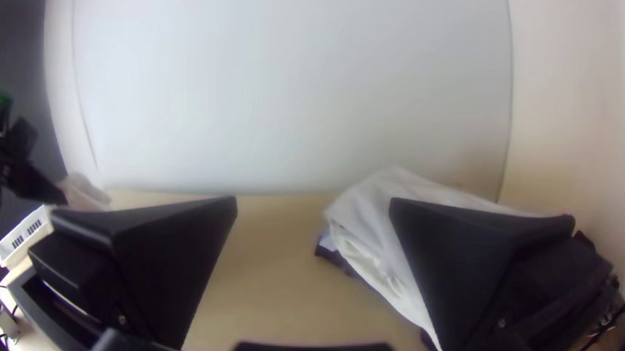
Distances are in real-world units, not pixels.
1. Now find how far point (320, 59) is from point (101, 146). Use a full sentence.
From point (101, 146) to point (320, 59) it is 1.128 m.
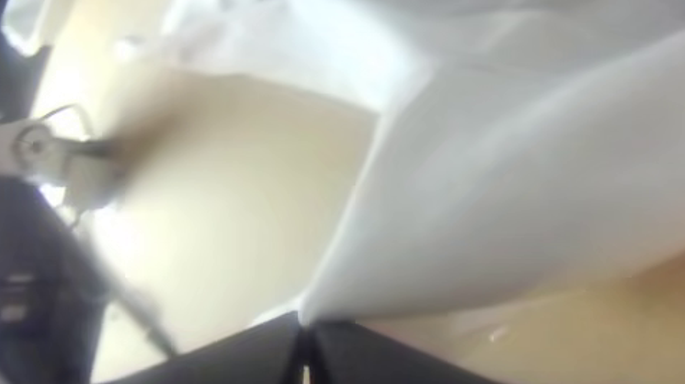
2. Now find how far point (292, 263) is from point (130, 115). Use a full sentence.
From point (130, 115) to point (292, 263) it is 0.263 m.
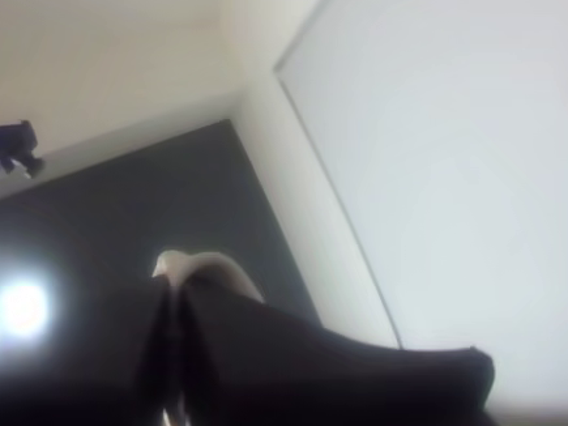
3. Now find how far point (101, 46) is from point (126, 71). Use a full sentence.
From point (126, 71) to point (101, 46) it is 0.150 m.
